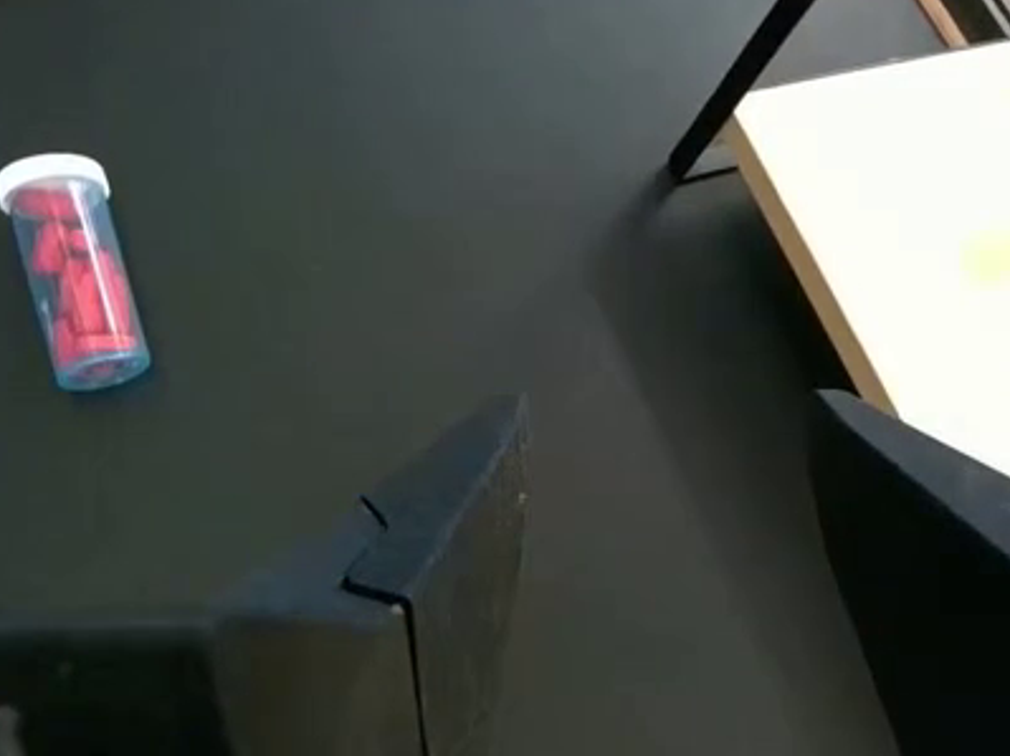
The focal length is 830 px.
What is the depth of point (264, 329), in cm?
24.8
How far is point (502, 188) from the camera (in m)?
0.296
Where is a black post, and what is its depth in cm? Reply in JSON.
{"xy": [770, 31], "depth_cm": 25.3}
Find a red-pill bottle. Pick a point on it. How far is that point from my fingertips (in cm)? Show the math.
Where the fingertips would meet: pixel (690, 439), depth ≈ 10.9 cm
Red-pill bottle: pixel (49, 185), depth ≈ 22.3 cm
Forward = object depth - fingertip depth = 22.3 - 10.9 = 11.4 cm
Right of the fingertips ≈ -16.3 cm
Down from the fingertips ≈ -4.9 cm
Total distance = sqrt(forward^2 + right^2 + down^2) = sqrt(11.4^2 + (-16.3)^2 + (-4.9)^2) = 20.5 cm
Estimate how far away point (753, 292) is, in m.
0.313
